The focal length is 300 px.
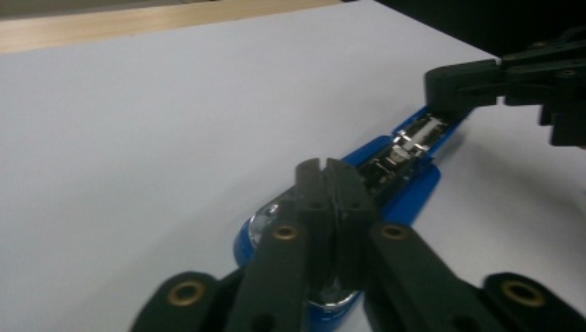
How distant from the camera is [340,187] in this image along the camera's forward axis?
0.090 meters

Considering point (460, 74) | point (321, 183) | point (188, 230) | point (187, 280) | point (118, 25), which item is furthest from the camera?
point (118, 25)

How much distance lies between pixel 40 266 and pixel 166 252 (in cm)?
4.5

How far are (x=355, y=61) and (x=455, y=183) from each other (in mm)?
163

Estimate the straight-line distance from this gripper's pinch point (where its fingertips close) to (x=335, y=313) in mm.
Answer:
50

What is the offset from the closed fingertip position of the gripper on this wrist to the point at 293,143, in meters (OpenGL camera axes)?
(-0.009, 0.022, -0.082)

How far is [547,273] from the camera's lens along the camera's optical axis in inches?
6.50

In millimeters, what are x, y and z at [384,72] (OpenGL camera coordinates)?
(93, 95, -302)

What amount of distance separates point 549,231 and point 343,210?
0.617 ft

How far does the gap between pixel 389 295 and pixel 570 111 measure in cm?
15.7

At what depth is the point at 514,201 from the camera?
0.203m

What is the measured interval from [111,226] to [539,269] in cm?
22.2

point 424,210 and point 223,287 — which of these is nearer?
point 223,287

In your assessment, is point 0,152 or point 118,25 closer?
point 0,152

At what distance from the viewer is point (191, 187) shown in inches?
6.05

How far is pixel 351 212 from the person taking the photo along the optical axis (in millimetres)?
78

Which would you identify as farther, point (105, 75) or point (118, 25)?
point (118, 25)

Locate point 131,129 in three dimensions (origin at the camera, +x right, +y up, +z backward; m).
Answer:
(-0.094, 0.021, -0.173)

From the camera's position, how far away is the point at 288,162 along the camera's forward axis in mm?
182

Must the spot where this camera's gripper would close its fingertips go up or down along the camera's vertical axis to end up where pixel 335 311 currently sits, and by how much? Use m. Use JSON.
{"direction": "down", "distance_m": 0.049}

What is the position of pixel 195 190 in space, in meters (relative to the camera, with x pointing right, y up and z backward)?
(-0.050, -0.012, -0.153)

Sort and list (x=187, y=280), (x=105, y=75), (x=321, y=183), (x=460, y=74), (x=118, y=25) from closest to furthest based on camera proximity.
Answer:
1. (x=187, y=280)
2. (x=321, y=183)
3. (x=460, y=74)
4. (x=105, y=75)
5. (x=118, y=25)

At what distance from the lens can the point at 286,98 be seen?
0.229m

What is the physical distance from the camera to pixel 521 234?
0.182m

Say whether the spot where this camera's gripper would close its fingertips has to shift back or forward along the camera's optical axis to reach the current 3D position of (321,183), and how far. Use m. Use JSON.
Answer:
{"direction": "back", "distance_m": 0.019}

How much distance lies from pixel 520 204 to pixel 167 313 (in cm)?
23.1

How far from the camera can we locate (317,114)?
224mm
